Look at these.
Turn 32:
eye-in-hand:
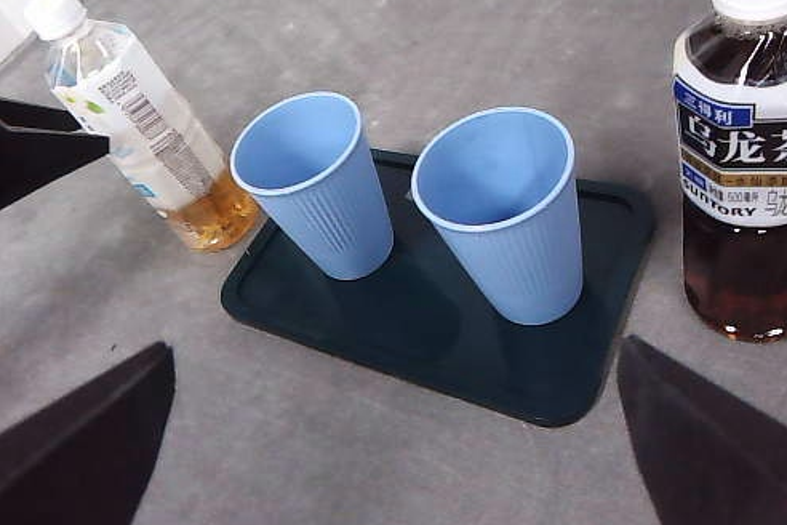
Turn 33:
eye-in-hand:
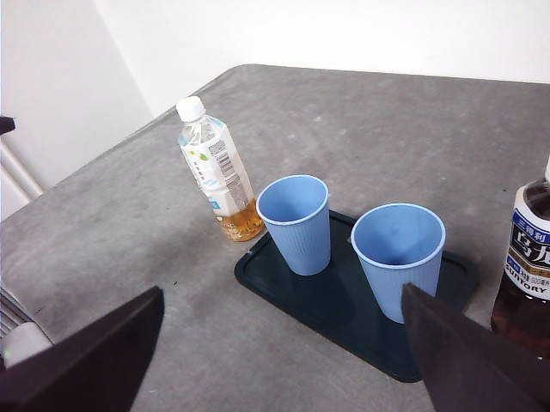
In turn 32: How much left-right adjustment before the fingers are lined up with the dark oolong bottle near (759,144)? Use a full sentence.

With respect to the gripper tips, the lateral displacement of the dark oolong bottle near (759,144) is 134 millimeters to the right.

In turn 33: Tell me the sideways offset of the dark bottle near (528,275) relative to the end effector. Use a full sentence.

Relative to the jaws, the side-to-side position of the dark bottle near (528,275) is 179 millimeters to the right.

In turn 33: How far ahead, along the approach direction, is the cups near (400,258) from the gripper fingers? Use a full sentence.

Counting only the direction the gripper points, the cups near (400,258) are ahead of the jaw tips by 267 millimeters.

